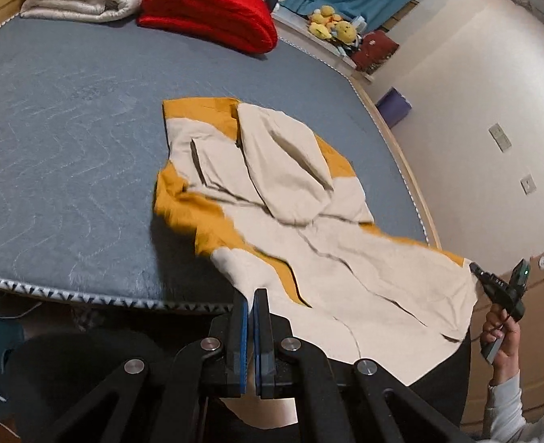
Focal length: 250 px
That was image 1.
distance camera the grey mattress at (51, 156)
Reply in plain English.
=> I'd say 275mm.
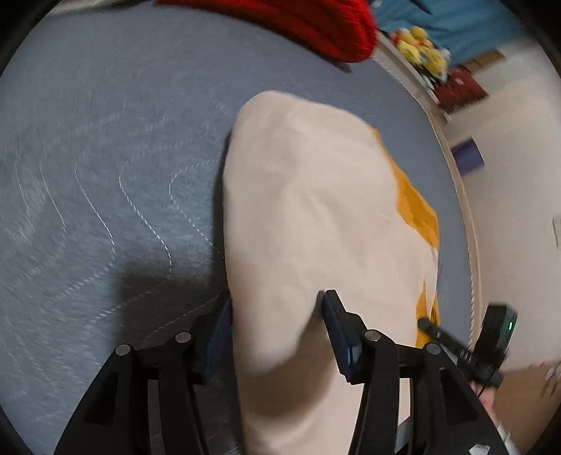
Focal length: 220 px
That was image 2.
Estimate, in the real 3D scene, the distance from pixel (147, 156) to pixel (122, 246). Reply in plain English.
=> Somewhere around 82mm.
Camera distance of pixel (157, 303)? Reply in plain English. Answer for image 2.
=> Depth: 135mm.
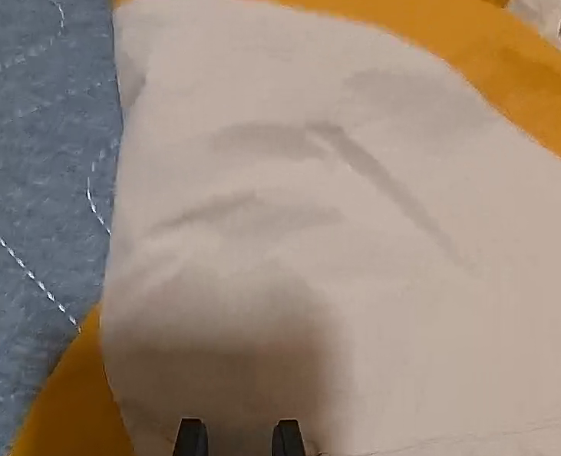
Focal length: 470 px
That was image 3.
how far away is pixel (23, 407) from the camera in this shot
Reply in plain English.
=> Its depth is about 132mm.
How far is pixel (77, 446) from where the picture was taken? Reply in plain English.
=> I'd say 117mm.
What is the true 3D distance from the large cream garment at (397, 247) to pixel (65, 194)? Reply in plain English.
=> roughly 122mm
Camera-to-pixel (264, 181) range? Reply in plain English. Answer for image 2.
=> I'd say 145mm.
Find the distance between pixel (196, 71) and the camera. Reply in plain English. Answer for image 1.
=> The depth is 600mm.
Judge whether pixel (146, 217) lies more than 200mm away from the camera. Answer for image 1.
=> Yes.
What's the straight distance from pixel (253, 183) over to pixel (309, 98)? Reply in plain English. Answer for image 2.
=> Just about 266mm.
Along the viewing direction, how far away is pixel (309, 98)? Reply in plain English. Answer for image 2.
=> I'd say 307mm.
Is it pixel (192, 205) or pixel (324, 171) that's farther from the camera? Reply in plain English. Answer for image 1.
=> pixel (324, 171)
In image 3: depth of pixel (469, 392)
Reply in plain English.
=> It's about 152mm away.
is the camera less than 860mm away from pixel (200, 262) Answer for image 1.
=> Yes.
